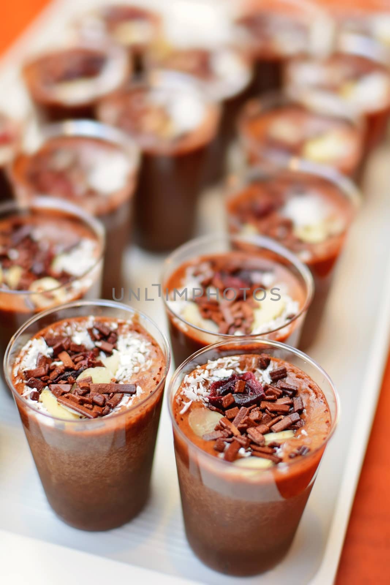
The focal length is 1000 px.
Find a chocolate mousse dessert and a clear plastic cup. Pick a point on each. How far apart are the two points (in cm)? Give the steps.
Chocolate mousse dessert: at (248, 449), depth: about 35.8 cm
Clear plastic cup: at (241, 494), depth: about 35.7 cm
Offset in the image plane: about 1.6 cm
Depth offset = 35.8 - 35.7 = 0.1 cm
Straight-line distance = sqrt(offset in the image plane^2 + depth offset^2) = sqrt(1.6^2 + 0.1^2) = 1.6 cm
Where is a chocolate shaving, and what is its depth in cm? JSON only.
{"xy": [113, 388], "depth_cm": 37.9}
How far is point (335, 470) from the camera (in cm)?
43.7
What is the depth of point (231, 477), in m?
0.352
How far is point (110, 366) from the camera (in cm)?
39.3
